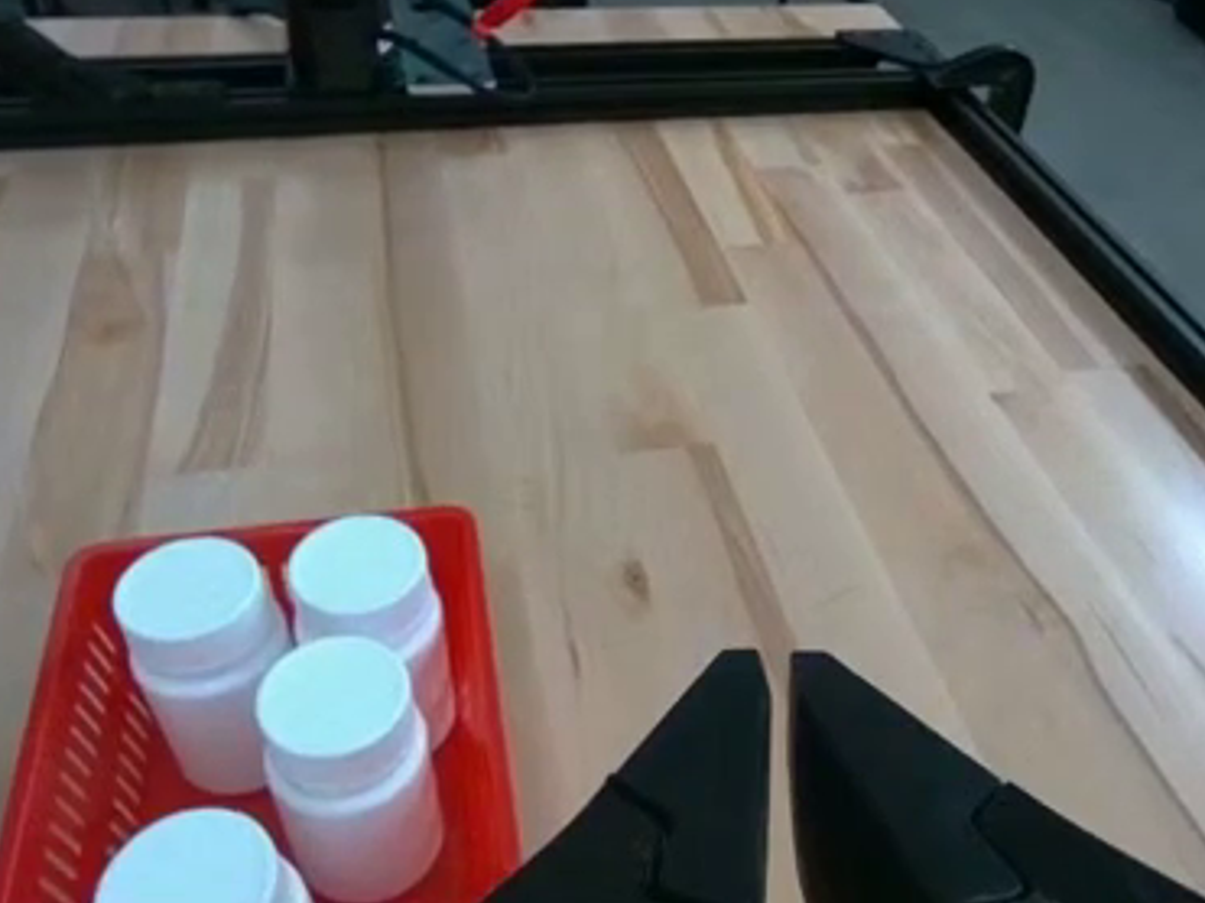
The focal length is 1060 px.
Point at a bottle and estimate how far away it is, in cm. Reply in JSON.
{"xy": [339, 716], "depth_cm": 24.7}
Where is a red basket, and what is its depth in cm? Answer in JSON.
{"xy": [95, 777], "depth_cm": 27.6}
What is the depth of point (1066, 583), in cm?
39.8
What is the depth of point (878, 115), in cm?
68.3
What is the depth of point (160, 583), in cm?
27.1
